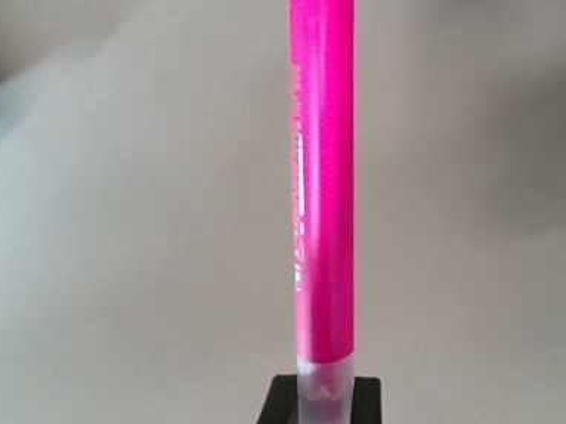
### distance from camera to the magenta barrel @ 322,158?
Roughly 0.121 metres.

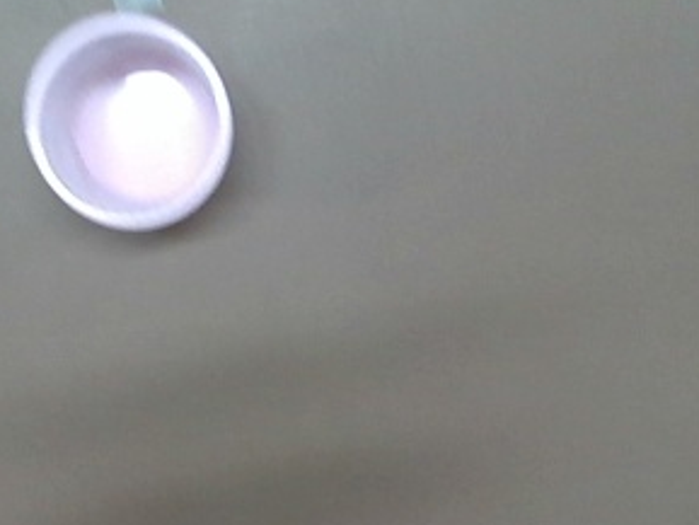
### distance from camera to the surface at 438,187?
Roughly 0.538 metres.

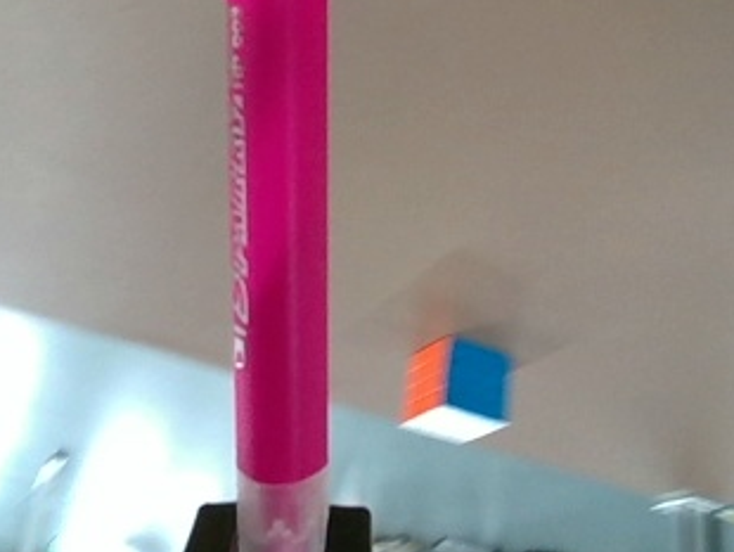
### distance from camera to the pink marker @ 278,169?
Roughly 0.123 metres.

